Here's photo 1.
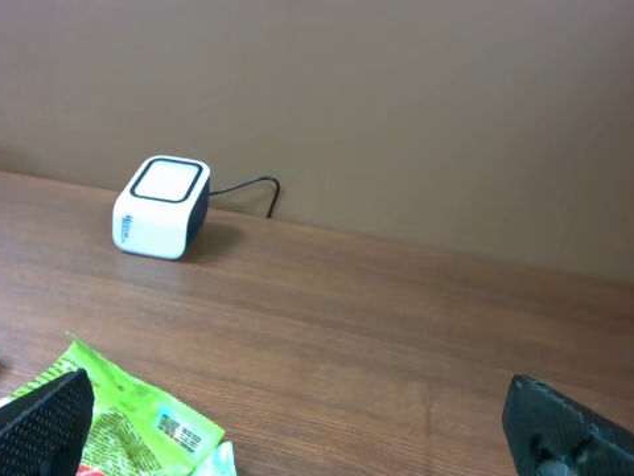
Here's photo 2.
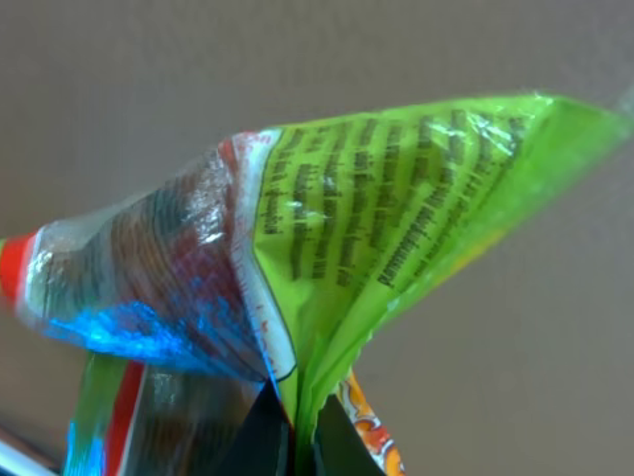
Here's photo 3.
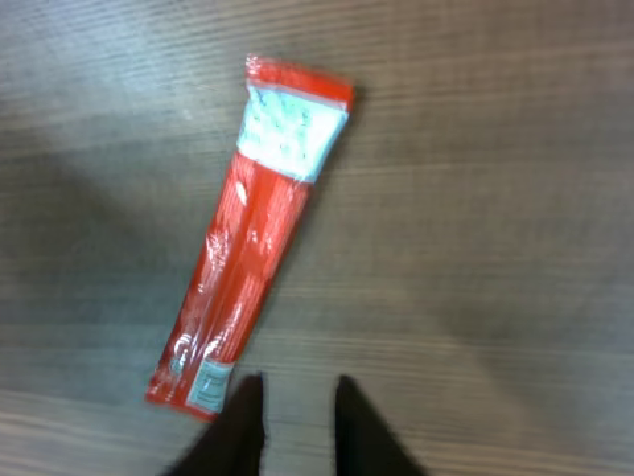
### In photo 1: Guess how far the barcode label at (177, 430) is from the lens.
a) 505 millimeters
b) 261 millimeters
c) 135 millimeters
b

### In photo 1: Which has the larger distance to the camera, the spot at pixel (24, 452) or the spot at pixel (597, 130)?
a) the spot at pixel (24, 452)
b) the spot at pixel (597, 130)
b

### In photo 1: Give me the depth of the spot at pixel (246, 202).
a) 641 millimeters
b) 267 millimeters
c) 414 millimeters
a

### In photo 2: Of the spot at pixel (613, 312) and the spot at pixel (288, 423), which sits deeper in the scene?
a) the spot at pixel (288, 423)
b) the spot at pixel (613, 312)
b

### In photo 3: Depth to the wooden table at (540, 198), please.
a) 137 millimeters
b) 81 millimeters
a

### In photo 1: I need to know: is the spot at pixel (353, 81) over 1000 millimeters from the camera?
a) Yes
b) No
b

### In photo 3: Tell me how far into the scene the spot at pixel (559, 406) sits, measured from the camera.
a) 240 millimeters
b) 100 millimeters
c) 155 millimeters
c

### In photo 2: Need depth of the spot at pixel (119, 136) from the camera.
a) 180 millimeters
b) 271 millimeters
a

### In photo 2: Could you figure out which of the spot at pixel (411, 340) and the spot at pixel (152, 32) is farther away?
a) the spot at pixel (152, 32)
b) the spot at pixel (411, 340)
b

